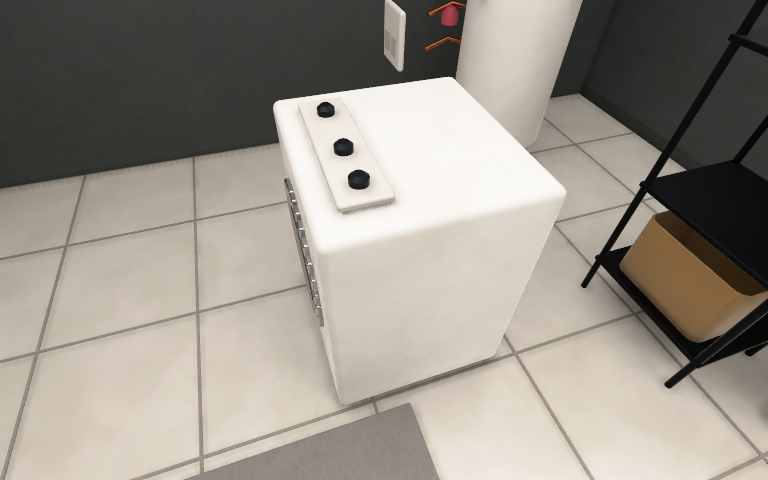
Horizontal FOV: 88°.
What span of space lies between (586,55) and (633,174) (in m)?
1.068

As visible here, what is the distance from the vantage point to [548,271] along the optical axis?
1.915 m

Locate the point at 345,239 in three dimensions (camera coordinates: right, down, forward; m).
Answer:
(-0.082, -0.001, 0.856)

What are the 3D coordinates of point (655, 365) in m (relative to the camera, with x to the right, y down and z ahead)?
(1.079, 0.499, 1.592)

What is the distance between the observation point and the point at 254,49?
218.3 centimetres

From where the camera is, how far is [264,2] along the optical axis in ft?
6.708

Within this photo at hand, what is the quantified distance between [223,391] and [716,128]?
2884 mm

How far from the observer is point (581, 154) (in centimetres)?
259.7

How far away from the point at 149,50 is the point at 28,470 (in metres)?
1.856

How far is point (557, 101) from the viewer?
308.6 cm

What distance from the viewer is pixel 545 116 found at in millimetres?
2925

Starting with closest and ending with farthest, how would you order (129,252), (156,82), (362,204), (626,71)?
(362,204) → (129,252) → (156,82) → (626,71)

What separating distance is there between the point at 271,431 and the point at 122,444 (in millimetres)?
497

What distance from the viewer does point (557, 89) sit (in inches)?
121.04

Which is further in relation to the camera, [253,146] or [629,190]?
[253,146]

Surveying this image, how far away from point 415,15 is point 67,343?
2.371 meters

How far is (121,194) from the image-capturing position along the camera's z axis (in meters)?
2.246

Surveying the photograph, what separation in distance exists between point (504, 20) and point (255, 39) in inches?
50.59

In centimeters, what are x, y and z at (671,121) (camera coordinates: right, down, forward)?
(181.5, -74.8, 252.8)

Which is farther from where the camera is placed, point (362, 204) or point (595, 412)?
point (595, 412)

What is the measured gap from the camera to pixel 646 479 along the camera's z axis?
4.311 ft

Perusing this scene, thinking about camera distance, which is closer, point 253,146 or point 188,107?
point 188,107

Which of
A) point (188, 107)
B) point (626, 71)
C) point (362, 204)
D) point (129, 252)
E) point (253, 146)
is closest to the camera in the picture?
point (362, 204)
